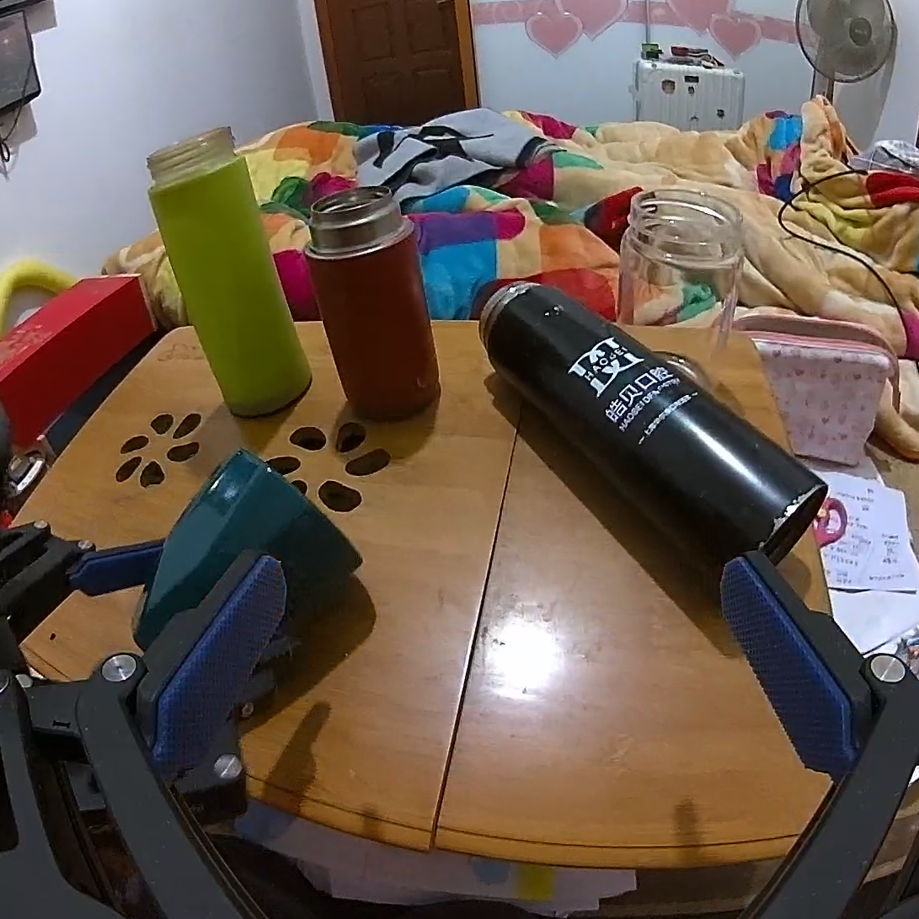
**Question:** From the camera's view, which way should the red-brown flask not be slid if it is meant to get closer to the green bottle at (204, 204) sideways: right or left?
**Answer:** right

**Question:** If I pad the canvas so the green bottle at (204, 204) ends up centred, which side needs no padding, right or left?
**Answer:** right

